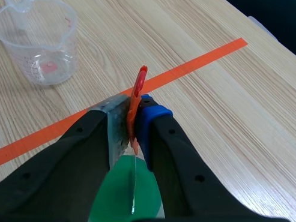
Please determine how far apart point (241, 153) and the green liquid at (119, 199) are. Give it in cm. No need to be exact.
about 17 cm
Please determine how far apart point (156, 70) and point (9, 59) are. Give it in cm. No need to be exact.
about 22 cm
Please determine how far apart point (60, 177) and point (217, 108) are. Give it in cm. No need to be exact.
about 30 cm
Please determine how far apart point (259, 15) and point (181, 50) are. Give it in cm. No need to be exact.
about 27 cm
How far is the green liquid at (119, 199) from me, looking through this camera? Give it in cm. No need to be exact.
about 25 cm
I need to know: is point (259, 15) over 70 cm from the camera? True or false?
false
